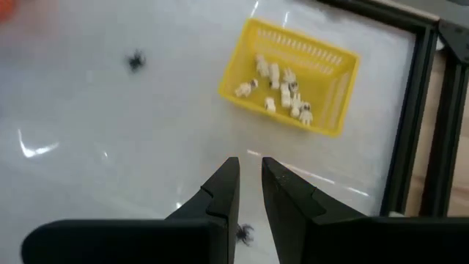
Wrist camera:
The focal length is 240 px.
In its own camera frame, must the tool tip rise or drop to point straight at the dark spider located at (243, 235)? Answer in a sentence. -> The gripper should go down.
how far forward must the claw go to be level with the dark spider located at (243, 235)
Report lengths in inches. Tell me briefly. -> Close to 5.7 inches.
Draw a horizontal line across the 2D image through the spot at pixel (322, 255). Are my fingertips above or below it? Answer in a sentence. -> In the 2D image, the fingertips are above the spot at pixel (322, 255).
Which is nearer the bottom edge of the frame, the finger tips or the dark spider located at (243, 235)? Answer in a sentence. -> The dark spider located at (243, 235) is closer to the bottom edge than the finger tips.
